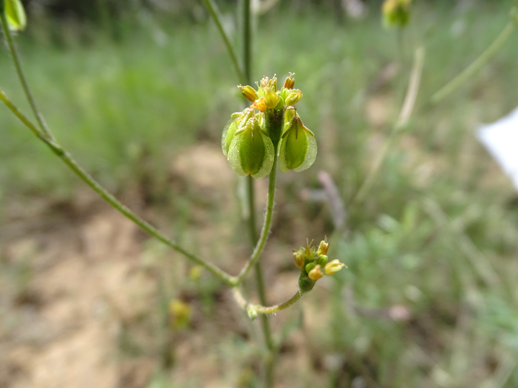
As the crow flies, the hairy stem at [265, 223] to the flower cluster at [269, 131] is 1.0 centimetres.
The z-distance from the camera to the winged seed capsule at [251, 150] is 3.9 centimetres.
The hairy stem at [265, 223] sits 4.2 centimetres from the camera.
